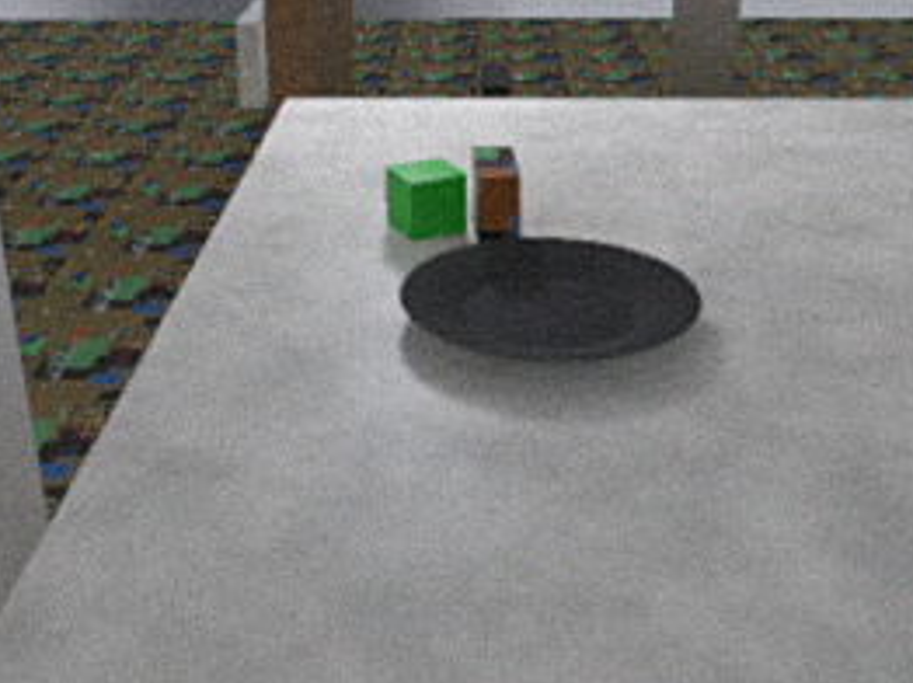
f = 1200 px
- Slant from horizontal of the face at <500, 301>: 1 degree
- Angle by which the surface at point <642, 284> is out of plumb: 71 degrees
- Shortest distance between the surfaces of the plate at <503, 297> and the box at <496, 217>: 1.9 centimetres
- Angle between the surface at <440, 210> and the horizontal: 90 degrees
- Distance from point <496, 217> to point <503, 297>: 9.5 centimetres
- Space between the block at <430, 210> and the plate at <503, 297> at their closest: 6.2 centimetres
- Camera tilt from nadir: 63 degrees
